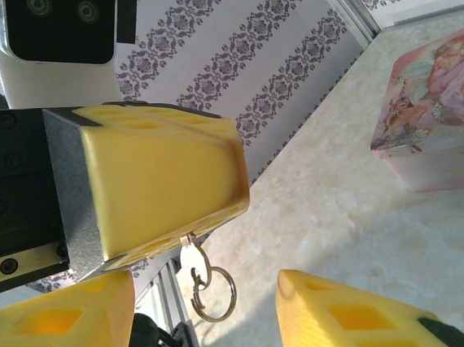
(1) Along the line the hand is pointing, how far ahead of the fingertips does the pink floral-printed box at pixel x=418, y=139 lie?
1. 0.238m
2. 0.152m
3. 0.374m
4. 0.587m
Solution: 1. 0.238m
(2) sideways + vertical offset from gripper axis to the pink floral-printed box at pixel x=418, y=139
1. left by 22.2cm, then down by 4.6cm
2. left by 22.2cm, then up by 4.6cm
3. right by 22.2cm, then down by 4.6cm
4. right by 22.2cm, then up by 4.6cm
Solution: 3. right by 22.2cm, then down by 4.6cm
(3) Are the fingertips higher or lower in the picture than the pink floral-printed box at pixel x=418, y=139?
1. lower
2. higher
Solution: 1. lower
